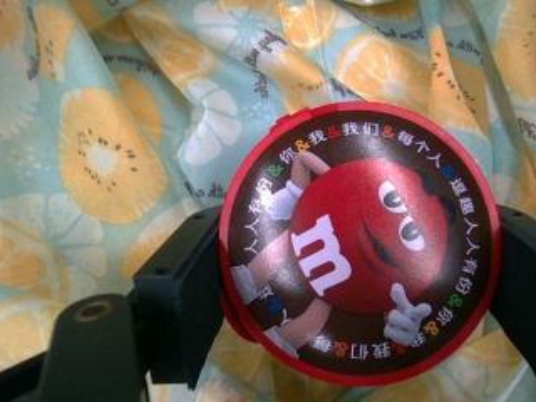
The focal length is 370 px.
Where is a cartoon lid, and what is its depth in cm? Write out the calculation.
Location: (360, 228)
Endpoints: (221, 243), (498, 243)
Size in the image = 498 - 221 = 277 px
Real size ≈ 6.2 cm
Distance from the camera = focal length × real size / size in the image = 370 × 6.2 / 277 = 8.3 cm
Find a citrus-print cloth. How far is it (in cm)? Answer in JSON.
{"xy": [71, 180], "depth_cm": 13.1}
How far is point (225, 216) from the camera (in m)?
0.082
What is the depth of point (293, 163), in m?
0.082
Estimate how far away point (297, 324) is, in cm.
8.0
